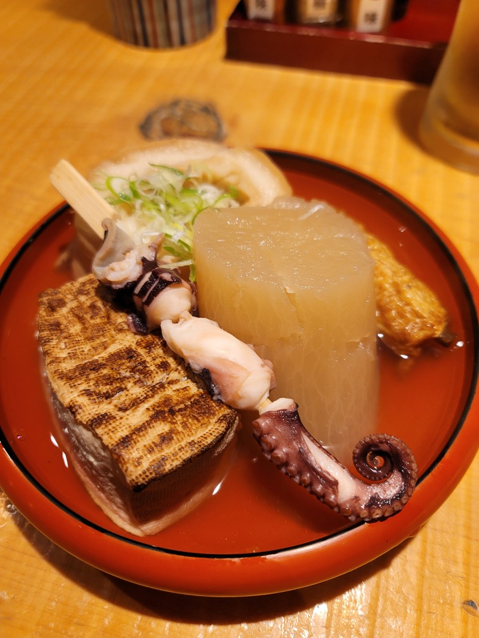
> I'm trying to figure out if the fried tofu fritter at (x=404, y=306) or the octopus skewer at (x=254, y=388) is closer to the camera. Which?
the octopus skewer
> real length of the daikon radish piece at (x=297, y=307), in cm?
about 8.7 cm
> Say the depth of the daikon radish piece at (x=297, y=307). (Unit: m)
about 0.219 m
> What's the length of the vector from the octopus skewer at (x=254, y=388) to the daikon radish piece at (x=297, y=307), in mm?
about 31 mm
